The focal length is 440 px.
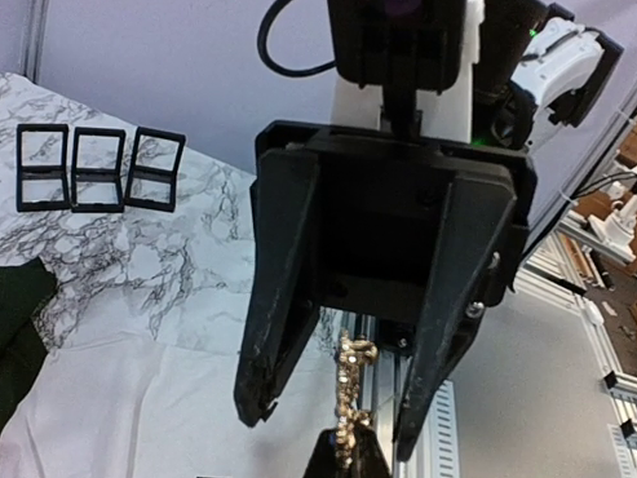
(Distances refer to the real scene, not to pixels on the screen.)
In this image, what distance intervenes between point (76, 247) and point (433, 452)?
0.47 m

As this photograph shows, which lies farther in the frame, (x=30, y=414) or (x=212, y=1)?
(x=212, y=1)

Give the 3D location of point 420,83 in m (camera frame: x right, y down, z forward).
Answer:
(0.032, -0.049, 0.130)

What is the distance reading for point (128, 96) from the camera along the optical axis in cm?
72.2

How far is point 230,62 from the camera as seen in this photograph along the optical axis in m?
0.67

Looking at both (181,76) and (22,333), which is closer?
(22,333)

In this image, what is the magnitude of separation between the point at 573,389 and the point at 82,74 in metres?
1.03

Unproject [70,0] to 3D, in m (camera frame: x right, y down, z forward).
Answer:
(-0.452, -0.418, 0.626)

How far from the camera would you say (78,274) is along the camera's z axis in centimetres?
43.0

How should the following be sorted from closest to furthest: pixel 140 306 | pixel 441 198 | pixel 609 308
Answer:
1. pixel 441 198
2. pixel 140 306
3. pixel 609 308

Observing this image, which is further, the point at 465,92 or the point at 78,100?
the point at 78,100

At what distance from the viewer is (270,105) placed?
701mm

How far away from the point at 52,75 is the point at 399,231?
843 mm

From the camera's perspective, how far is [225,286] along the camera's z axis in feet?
1.67

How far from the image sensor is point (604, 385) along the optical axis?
660 mm

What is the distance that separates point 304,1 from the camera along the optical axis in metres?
0.59

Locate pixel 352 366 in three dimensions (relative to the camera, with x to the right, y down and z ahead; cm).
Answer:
(0.7, 2.7, 9.2)

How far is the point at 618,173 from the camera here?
650 millimetres

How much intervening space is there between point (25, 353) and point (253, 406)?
0.34m

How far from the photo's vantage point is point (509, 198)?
0.396ft

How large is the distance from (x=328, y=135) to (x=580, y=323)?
0.85 meters

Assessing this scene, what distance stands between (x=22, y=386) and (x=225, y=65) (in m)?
0.56

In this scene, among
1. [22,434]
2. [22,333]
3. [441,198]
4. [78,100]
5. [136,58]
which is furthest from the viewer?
[78,100]
